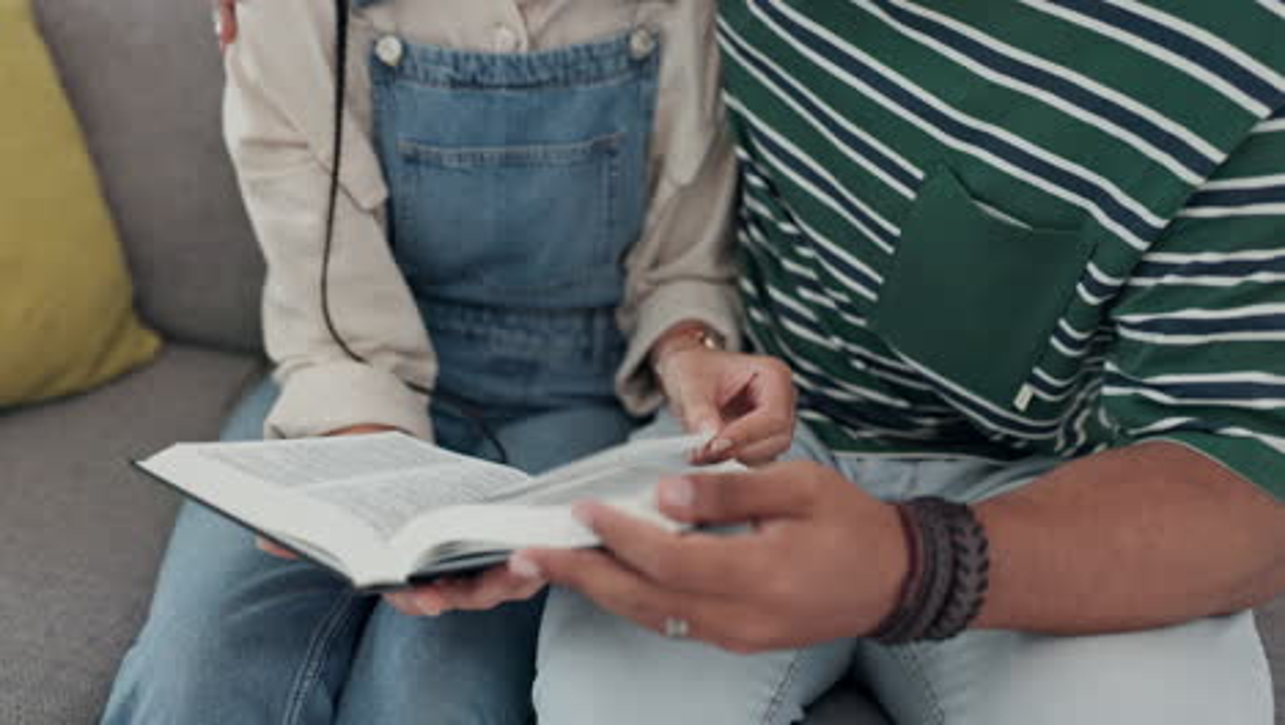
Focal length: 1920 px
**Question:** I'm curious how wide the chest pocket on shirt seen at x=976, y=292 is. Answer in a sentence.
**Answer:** The estimated width of the chest pocket on shirt seen at x=976, y=292 is 12.6 centimeters.

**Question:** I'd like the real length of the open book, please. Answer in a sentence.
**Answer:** Based on the photo, the length of the open book is estimated at 25.7 centimeters.

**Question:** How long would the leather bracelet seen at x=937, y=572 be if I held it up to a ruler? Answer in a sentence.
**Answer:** At full length, the leather bracelet seen at x=937, y=572 measures close to 6.6 centimeters.

